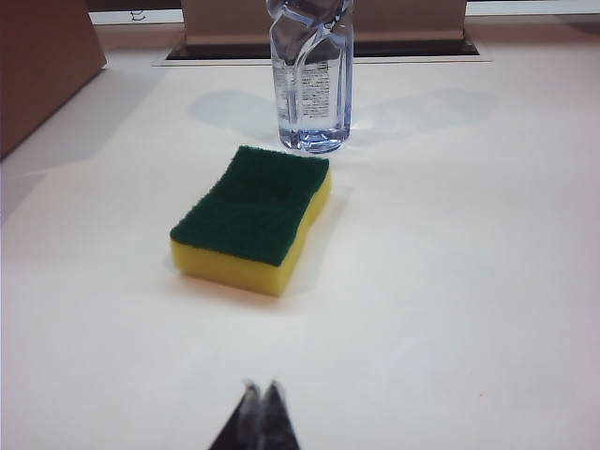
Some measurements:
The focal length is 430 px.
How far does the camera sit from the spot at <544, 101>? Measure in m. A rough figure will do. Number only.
0.41
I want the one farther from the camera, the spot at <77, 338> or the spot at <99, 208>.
spot at <99, 208>
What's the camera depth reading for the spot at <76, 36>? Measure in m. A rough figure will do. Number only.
0.45
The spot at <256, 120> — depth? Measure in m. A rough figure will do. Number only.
0.40
